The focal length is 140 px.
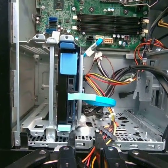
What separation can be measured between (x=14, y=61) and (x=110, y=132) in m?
0.14

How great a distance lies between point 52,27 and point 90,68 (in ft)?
0.41

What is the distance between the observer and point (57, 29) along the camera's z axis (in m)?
0.30

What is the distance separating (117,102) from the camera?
345mm

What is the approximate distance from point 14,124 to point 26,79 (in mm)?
116

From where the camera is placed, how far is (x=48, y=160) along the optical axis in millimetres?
101

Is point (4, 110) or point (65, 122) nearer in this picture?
point (4, 110)

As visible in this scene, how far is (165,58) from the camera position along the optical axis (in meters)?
0.25

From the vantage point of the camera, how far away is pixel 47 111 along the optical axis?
259 mm

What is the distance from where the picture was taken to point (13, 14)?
0.503ft

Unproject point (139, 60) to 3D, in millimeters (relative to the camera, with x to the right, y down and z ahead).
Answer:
(128, -55, 326)

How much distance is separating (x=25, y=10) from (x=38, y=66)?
0.395 ft

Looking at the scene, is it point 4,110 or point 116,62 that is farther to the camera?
point 116,62

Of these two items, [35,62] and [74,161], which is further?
[35,62]

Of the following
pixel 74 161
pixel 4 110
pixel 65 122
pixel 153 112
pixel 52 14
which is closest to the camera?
pixel 74 161

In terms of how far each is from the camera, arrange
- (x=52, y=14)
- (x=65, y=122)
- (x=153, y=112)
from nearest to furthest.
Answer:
1. (x=65, y=122)
2. (x=153, y=112)
3. (x=52, y=14)

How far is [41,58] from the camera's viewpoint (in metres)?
0.32

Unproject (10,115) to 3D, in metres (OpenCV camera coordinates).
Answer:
(-0.087, 0.038, 0.159)

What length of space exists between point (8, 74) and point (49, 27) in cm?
18.6

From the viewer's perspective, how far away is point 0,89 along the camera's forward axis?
15.4cm

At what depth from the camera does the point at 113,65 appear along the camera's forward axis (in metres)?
0.33

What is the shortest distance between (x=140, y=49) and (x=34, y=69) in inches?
9.74

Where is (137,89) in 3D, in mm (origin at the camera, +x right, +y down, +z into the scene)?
(108, 12, 285)
